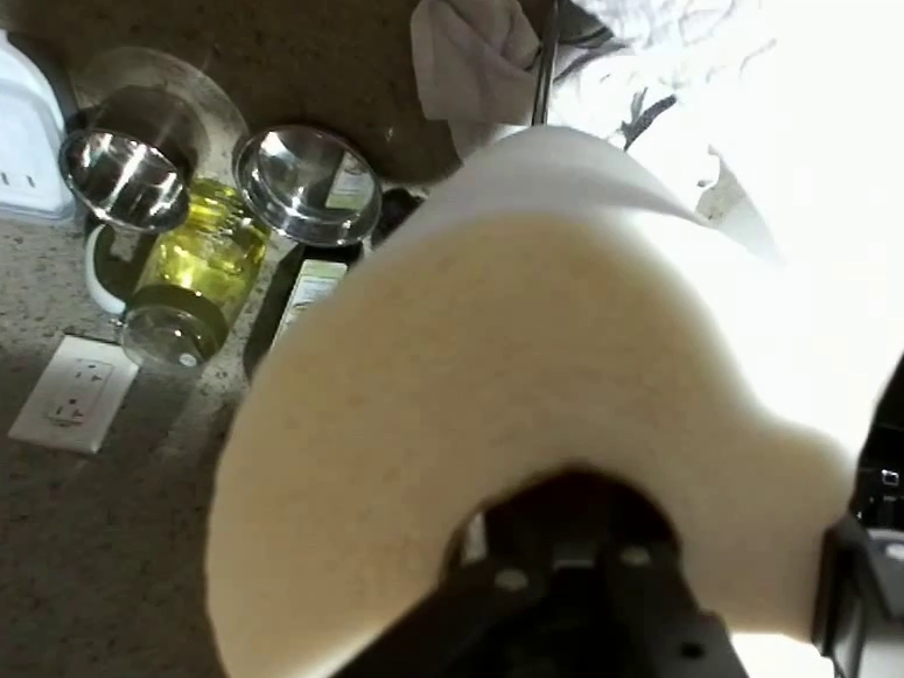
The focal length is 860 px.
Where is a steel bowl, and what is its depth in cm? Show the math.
Position in the image: (303, 176)
Endpoints: (237, 186), (379, 186)
Size in pixels = 379 - 237 = 142 px
Real size: about 12.8 cm
Depth = focal length * real size / size in pixels = 860 * 12.8 / 142 = 77.5 cm
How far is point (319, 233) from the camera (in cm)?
81.0
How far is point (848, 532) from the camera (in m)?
0.137
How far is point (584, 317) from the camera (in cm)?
12.5
